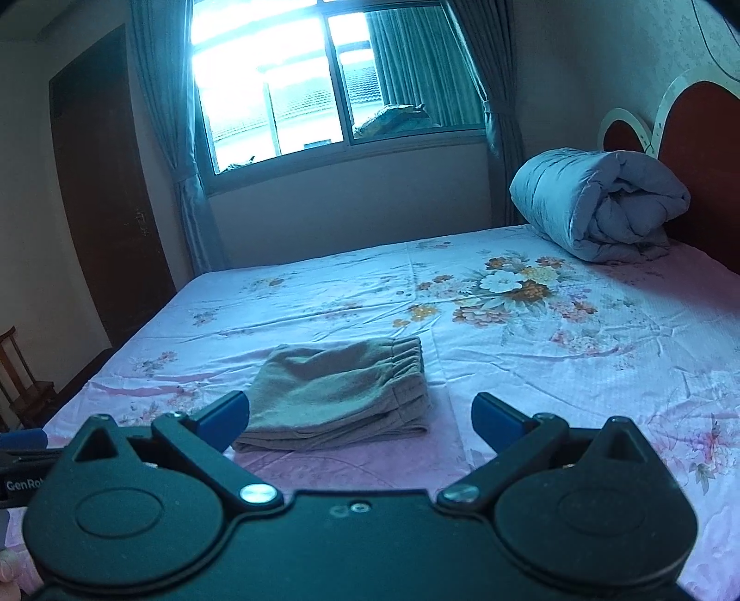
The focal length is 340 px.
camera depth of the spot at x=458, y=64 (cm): 253
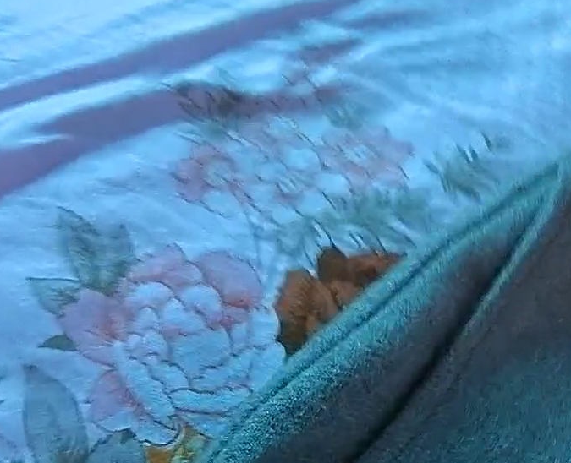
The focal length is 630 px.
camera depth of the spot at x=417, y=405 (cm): 15
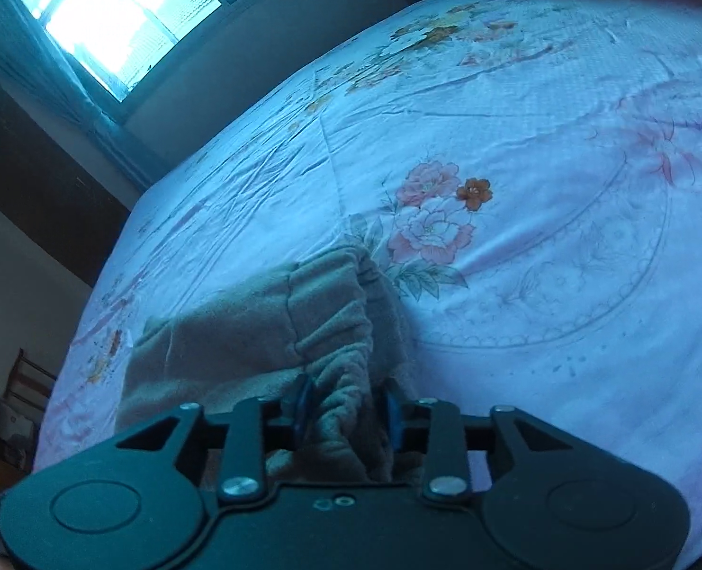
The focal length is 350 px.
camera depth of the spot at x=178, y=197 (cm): 87
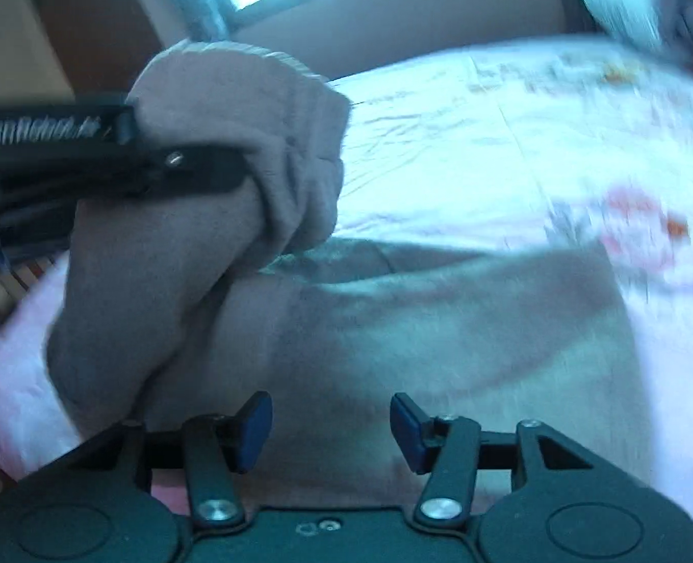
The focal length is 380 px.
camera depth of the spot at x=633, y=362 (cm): 16
